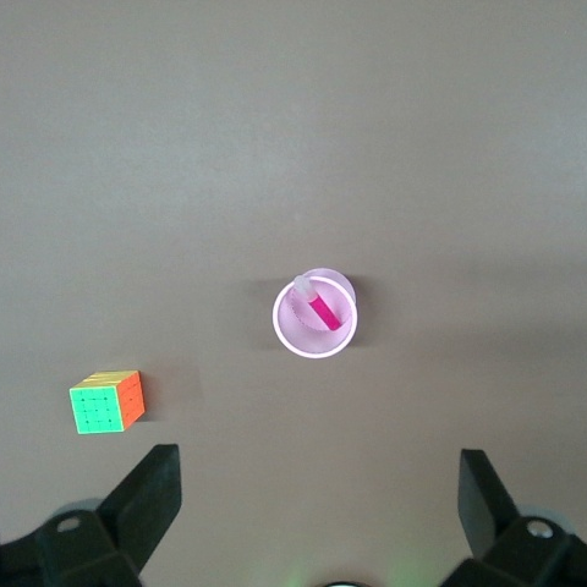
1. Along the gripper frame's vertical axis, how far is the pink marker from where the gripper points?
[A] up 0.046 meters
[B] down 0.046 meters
A
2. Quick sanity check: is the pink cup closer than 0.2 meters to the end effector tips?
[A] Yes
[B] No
B
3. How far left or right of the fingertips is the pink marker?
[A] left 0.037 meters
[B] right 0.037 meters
A
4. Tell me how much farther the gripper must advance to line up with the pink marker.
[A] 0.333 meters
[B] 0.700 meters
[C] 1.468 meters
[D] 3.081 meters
A
